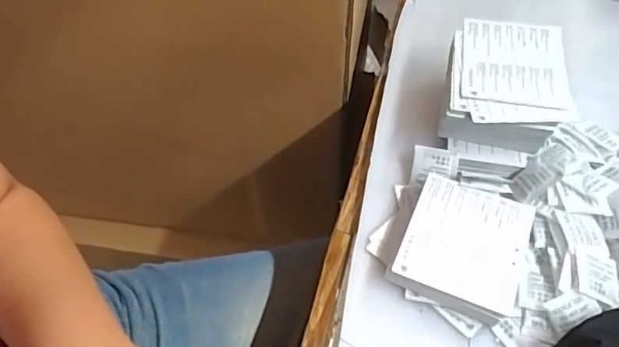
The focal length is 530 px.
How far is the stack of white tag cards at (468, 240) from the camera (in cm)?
42.2
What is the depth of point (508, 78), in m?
0.467
